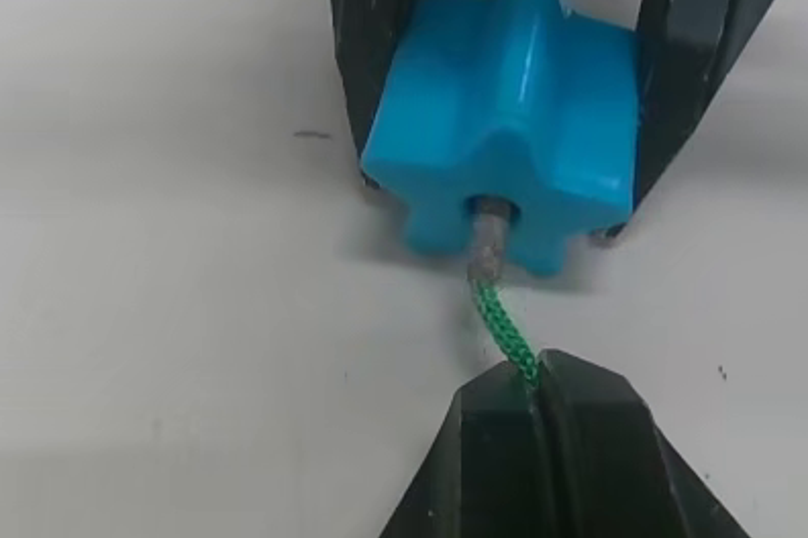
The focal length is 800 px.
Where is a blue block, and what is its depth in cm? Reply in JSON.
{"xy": [509, 102], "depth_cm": 9.6}
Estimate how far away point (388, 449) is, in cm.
10.1
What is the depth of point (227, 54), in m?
0.135
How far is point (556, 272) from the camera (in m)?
0.115
